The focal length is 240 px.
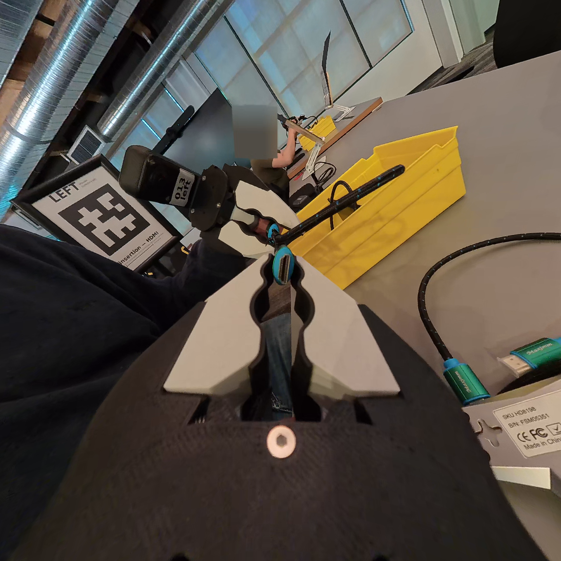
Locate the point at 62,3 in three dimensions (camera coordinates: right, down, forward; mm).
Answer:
(-2334, -2973, 2525)

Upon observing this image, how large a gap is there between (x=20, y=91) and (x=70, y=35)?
3.809 ft

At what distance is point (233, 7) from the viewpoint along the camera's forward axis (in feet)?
12.00

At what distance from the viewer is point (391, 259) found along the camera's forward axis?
1.232 feet

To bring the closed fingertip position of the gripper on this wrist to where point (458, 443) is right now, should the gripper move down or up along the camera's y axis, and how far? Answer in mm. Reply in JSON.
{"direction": "down", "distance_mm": 52}

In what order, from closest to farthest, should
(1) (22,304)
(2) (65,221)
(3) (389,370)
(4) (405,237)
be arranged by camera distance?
(3) (389,370), (1) (22,304), (4) (405,237), (2) (65,221)

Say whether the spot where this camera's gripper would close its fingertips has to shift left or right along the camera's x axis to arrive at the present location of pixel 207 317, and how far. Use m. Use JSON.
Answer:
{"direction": "left", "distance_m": 0.028}

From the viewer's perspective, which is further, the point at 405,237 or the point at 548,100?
the point at 548,100

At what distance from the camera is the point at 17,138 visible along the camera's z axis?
8.946 feet

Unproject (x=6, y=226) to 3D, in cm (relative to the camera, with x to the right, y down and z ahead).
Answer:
(-35.0, -6.9, 30.1)

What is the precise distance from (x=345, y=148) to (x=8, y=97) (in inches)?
157.26

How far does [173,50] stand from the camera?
3.40 m

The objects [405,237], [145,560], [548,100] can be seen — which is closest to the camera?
[145,560]

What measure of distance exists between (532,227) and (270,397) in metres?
0.38

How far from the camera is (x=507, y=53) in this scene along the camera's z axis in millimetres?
906

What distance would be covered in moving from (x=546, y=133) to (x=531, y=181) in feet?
0.41

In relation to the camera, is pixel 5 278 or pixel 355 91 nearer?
pixel 5 278

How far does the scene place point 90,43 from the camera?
7.694ft

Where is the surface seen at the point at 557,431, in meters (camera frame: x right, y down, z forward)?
(0.157, 0.086, 0.134)

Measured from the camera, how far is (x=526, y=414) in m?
0.15

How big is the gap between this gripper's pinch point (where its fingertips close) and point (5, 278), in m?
0.31

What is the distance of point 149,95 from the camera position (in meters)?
3.76

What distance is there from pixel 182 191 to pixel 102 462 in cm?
26.7

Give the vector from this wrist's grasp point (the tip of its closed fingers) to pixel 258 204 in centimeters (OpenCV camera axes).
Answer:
(-2.3, -6.3, 8.7)

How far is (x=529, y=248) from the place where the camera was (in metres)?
0.25

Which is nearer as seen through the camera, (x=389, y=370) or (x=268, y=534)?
(x=268, y=534)

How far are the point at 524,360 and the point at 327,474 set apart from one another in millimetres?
209
